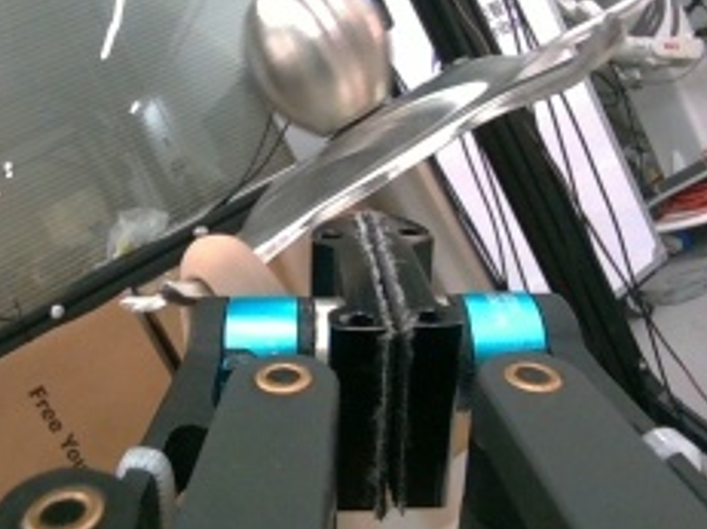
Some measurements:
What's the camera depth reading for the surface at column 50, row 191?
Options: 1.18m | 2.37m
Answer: 2.37m
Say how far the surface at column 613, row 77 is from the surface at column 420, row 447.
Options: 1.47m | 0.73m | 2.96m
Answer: 2.96m
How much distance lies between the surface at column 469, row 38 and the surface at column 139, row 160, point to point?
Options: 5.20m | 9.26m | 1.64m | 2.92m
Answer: 1.64m
